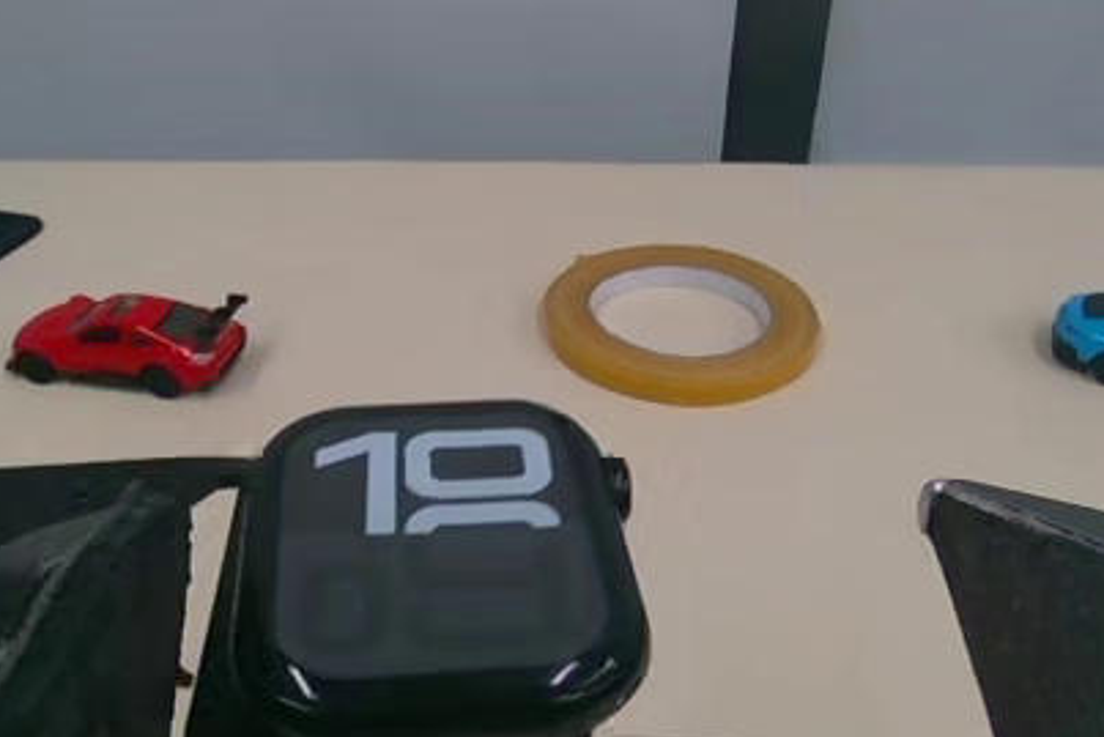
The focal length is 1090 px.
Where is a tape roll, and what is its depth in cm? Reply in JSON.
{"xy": [678, 379], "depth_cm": 43.1}
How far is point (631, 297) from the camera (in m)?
0.499
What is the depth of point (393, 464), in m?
0.119
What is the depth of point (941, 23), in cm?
69.8
